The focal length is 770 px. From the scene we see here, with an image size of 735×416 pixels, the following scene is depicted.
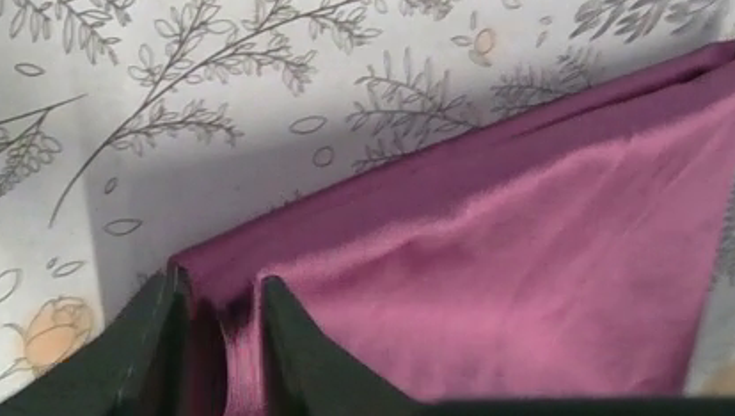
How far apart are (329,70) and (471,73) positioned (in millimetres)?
52

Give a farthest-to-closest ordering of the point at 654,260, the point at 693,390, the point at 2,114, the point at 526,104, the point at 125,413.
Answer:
the point at 693,390
the point at 654,260
the point at 526,104
the point at 2,114
the point at 125,413

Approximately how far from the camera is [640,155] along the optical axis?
10.77 inches

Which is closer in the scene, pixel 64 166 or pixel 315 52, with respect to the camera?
pixel 64 166

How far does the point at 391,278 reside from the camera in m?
0.23

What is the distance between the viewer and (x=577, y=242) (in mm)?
281

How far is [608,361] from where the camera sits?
0.33 metres

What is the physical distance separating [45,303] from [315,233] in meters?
0.07

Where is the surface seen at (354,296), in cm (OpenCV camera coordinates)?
(-0.5, 2.5, 22.3)

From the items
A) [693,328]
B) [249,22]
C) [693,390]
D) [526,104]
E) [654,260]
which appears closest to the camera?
[249,22]

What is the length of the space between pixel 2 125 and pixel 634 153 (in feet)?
0.67

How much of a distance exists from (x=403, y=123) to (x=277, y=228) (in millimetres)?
50

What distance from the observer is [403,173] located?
224 millimetres

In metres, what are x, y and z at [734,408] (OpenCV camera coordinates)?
(0.016, 0.009, 0.038)

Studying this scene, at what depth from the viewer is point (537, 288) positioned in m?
0.28

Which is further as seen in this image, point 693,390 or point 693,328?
point 693,390

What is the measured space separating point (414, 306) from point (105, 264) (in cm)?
10.3

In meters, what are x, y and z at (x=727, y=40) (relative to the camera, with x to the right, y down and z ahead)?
(0.132, -0.063, 0.310)

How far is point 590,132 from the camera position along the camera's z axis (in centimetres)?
25.8

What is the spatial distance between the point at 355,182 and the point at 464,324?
0.07m

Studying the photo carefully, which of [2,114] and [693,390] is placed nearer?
[2,114]

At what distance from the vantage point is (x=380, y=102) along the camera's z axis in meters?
0.21

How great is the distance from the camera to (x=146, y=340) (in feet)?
0.33
